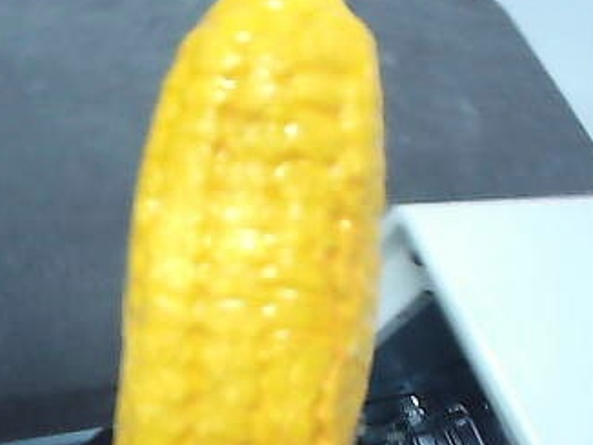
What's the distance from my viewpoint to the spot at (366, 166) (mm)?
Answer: The camera sees the spot at (366, 166) at a depth of 100 millimeters.
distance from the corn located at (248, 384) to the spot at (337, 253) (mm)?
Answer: The 3D distance between the corn located at (248, 384) and the spot at (337, 253) comes to 19 millimeters.
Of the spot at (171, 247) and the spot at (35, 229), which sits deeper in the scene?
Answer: Between the spot at (171, 247) and the spot at (35, 229), the greater distance from the camera belongs to the spot at (35, 229).
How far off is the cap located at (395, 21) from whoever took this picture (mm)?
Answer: No cap in view, so I can't say.
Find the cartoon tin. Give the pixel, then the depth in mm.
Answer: This photo doesn't show any cartoon tin.
